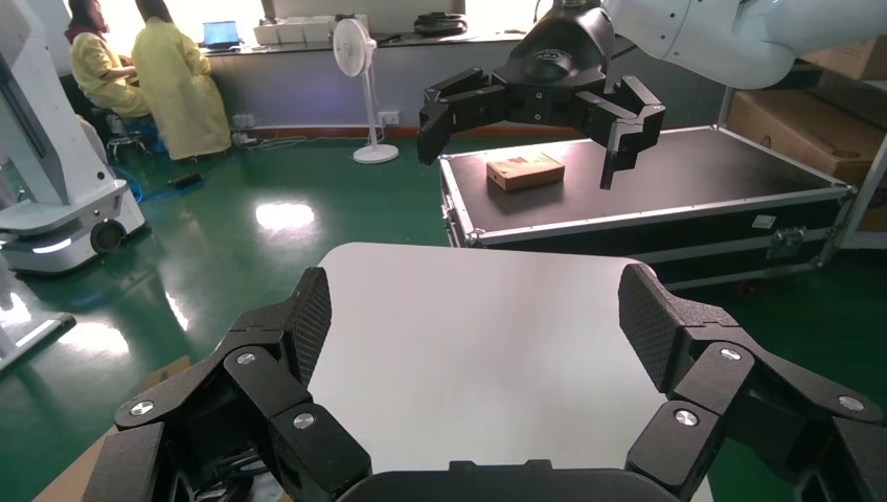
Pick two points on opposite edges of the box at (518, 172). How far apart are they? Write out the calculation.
Actual size ≈ 27.3 cm
Opposite edges: (489, 178), (562, 164)
Size in the image = √((562 − 489)² + (178 − 164)²) = 74 px
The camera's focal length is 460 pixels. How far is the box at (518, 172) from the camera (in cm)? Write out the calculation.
Distance from the camera = focal length × actual size / size in the image = 460 × 27.3 / 74 = 169.7 cm
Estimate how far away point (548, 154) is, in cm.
190.9
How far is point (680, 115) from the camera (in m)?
3.21
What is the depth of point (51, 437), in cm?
147.9
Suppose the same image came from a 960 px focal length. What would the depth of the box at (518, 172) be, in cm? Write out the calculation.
Distance from the camera = focal length × actual size / size in the image = 960 × 27.3 / 74 = 354.2 cm
